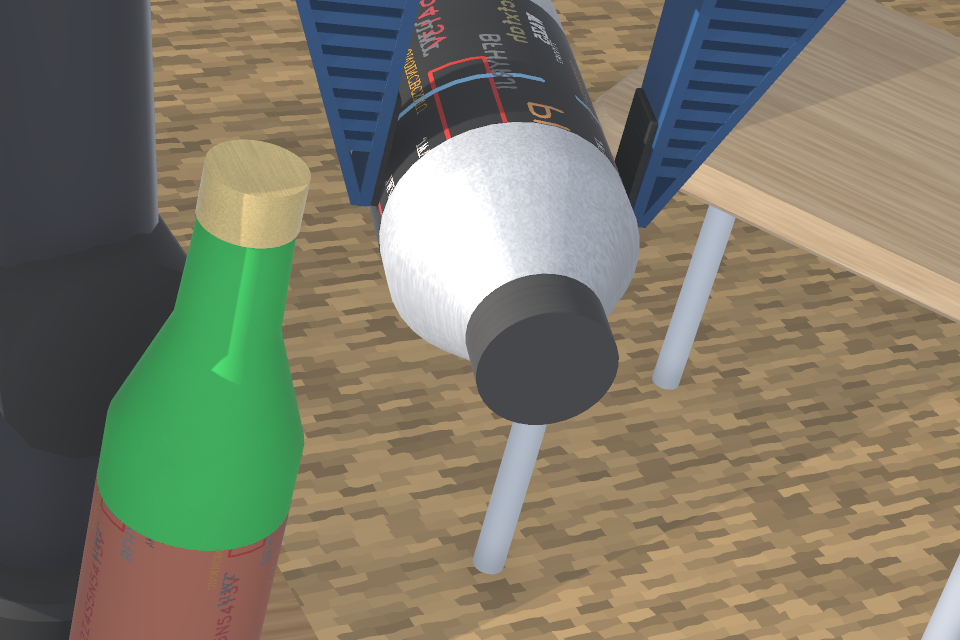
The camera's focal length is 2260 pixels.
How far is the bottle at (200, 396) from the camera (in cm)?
67.3
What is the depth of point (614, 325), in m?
2.347
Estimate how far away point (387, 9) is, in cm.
46.8
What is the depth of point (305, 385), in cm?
214.0
